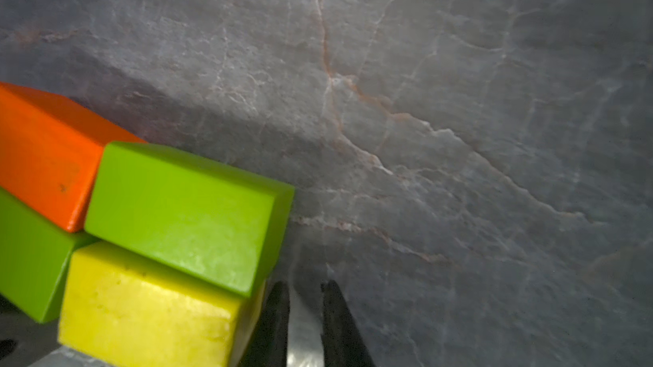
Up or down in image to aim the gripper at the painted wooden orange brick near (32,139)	up
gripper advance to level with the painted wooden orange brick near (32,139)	2 centimetres
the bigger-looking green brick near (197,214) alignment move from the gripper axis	left: 3 centimetres / up: 4 centimetres
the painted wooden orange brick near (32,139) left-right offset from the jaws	left: 9 centimetres
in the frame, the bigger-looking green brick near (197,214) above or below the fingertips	above
